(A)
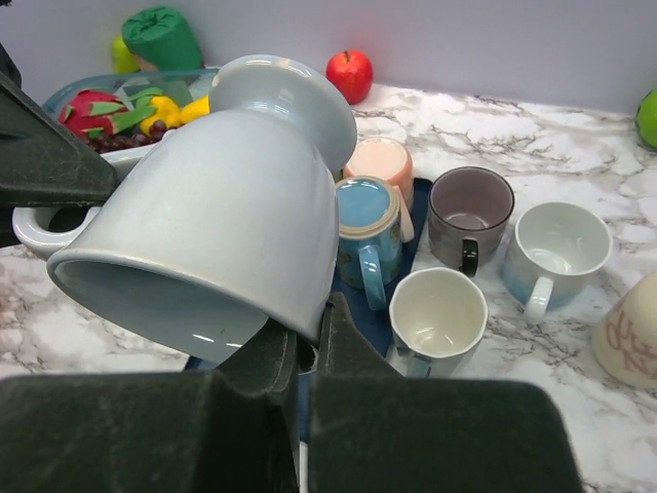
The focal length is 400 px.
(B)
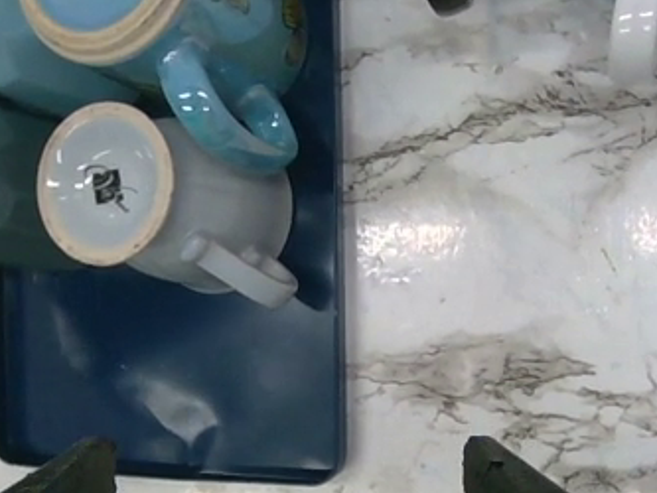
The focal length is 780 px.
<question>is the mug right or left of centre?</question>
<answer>left</answer>
